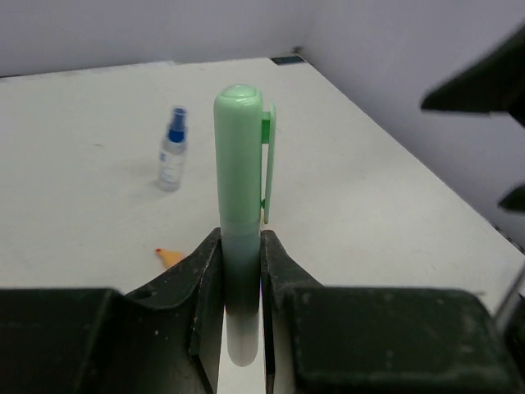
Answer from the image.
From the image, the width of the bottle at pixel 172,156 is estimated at 3.0cm.
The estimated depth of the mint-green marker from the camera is 9.2cm.
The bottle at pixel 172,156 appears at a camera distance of 40.4cm.
